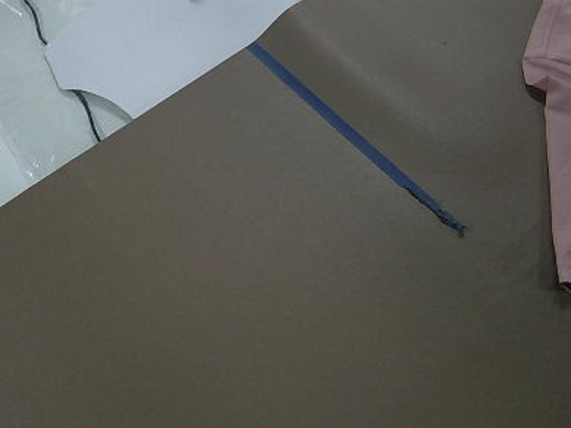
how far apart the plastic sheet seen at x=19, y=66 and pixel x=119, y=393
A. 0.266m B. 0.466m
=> B
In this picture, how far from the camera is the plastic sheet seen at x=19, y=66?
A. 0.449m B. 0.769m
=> B
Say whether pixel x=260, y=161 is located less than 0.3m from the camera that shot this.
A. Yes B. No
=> B
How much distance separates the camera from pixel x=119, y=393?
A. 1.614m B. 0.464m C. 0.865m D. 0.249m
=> B
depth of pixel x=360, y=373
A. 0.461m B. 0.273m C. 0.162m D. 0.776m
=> A
